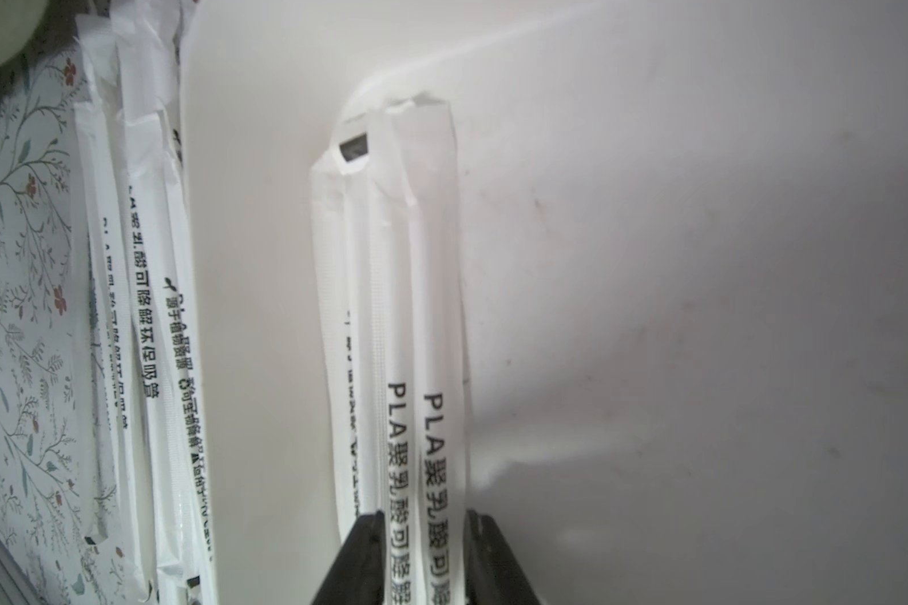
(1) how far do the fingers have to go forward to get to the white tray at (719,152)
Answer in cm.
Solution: 1.3cm.
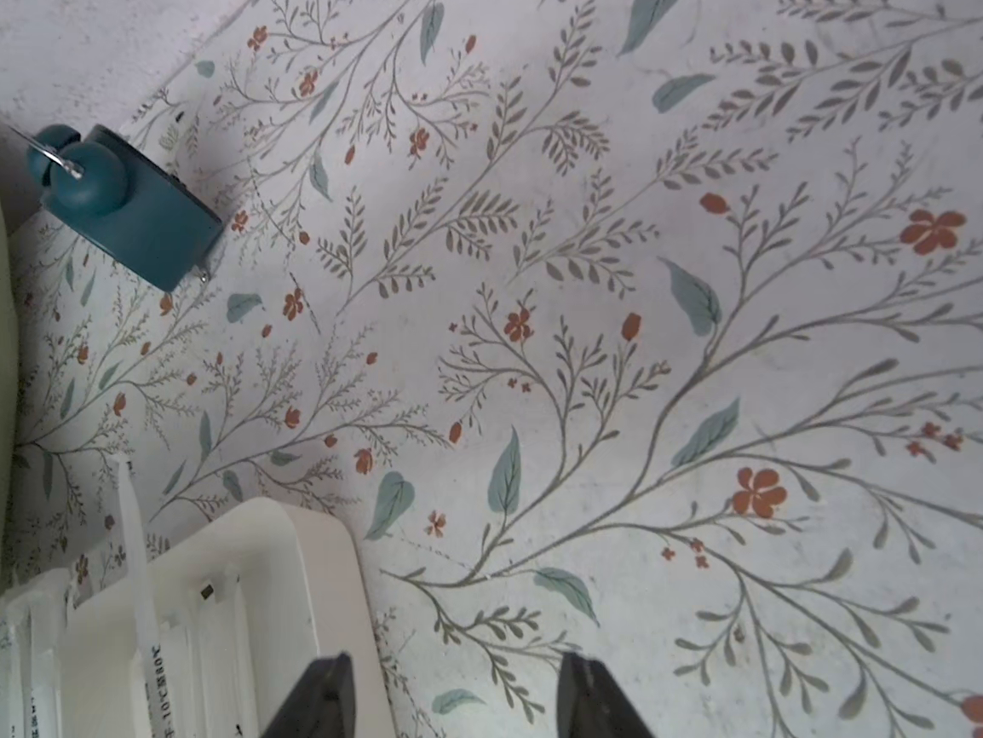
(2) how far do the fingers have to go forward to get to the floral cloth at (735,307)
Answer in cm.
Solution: 12.7cm.
